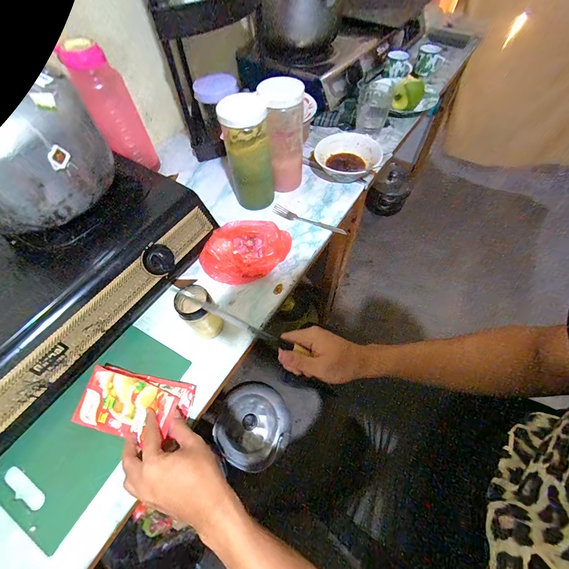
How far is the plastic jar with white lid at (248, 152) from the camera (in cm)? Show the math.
Endpoints: (237, 92), (260, 210)
Physical span ≈ 25.4 cm
Apparent span = √((260 − 237)² + (210 − 92)²) = 120 px
Focal length ≈ 280 px
Depth = focal length × physical span / apparent span = 280 × 25.4 / 120 = 59.3 cm
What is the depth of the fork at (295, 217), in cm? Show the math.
Endpoints: (273, 207), (345, 235)
Physical span ≈ 17.4 cm
Apparent span = √((345 − 273)² + (235 − 207)²) = 77 px
Depth = focal length × physical span / apparent span = 280 × 17.4 / 77 = 63.3 cm
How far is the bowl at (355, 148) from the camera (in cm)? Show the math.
Endpoints: (313, 156), (383, 156)
Physical span ≈ 17.6 cm
Apparent span = 383 − 313 = 70 px
Depth = focal length × physical span / apparent span = 280 × 17.6 / 70 = 70.4 cm
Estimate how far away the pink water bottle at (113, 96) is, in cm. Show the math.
Endpoints: (76, 37), (153, 170)
Physical span ≈ 34.9 cm
Apparent span = √((153 − 76)² + (170 − 37)²) = 154 px
Depth = focal length × physical span / apparent span = 280 × 34.9 / 154 = 63.5 cm
